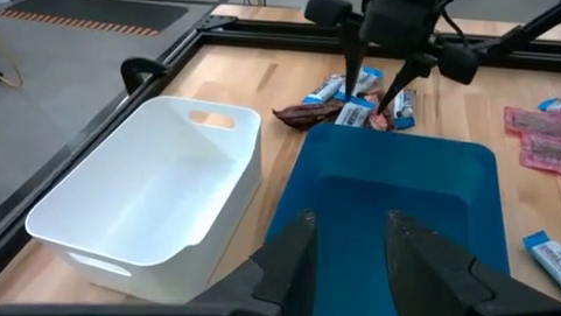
So which is further, the spot at pixel (344, 311) or the blue tray at (394, 198)? Use a full sentence.
Answer: Of the spot at pixel (344, 311) and the blue tray at (394, 198), the one with the larger depth is the blue tray at (394, 198).
So which is further, the spot at pixel (555, 152) or the spot at pixel (374, 283)? Use a full sentence.
Answer: Of the spot at pixel (555, 152) and the spot at pixel (374, 283), the one with the larger depth is the spot at pixel (555, 152).
So which is further, the spot at pixel (7, 167) or the spot at pixel (528, 54)? Use a full sentence.
Answer: Of the spot at pixel (7, 167) and the spot at pixel (528, 54), the one with the larger depth is the spot at pixel (7, 167).
Camera-to-spot at pixel (96, 106) range? Use a full sentence.
Answer: The estimated depth of the spot at pixel (96, 106) from the camera is 2.182 meters.
Tell me how far it is between the spot at pixel (344, 311) and the blue tray at (394, 198). Use a full sentence.
Answer: Measured in 3D, the distance from the spot at pixel (344, 311) to the blue tray at (394, 198) is 0.138 meters.
Let me know the depth of the spot at pixel (61, 116). Use a full sentence.
Answer: The depth of the spot at pixel (61, 116) is 2.142 meters.
